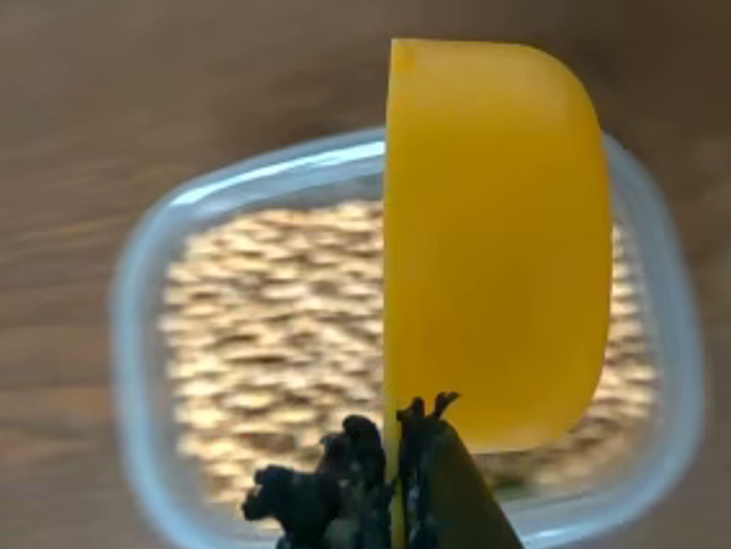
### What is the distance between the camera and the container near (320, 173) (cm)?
25.2

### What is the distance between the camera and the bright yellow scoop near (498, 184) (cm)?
11.7

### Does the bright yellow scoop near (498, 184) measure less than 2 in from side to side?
Yes.

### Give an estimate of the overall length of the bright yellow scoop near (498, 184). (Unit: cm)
6.1

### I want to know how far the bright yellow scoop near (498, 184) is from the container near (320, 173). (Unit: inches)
5.5

